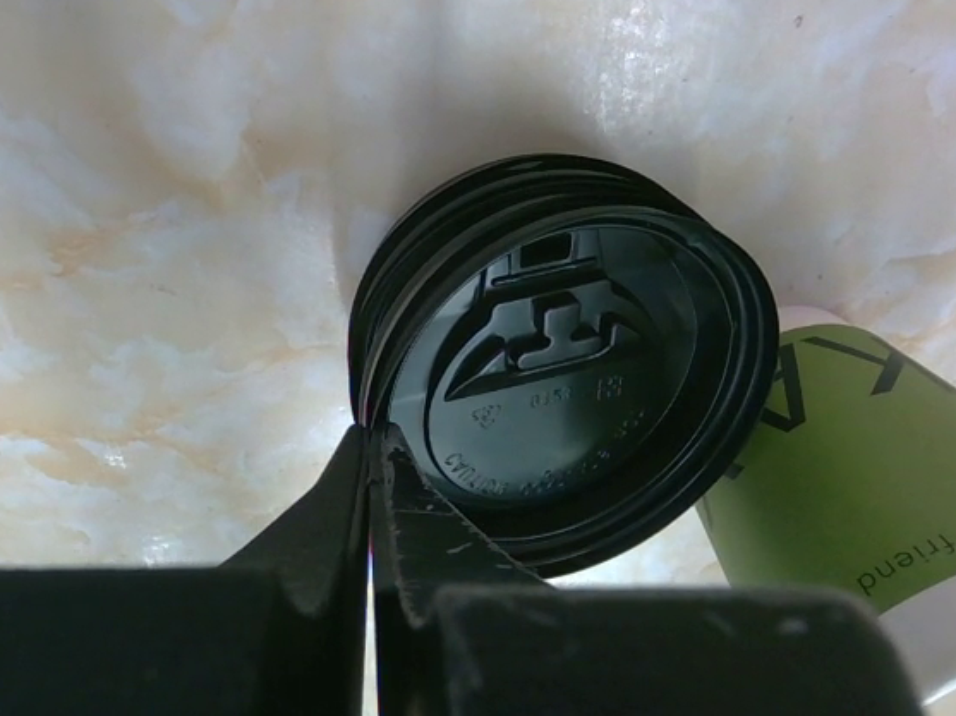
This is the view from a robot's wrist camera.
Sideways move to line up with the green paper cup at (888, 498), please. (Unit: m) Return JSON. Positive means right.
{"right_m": 0.103}
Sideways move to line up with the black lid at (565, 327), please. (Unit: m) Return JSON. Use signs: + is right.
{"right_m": 0.042}
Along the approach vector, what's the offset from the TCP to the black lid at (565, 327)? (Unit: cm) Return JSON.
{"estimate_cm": 2.5}
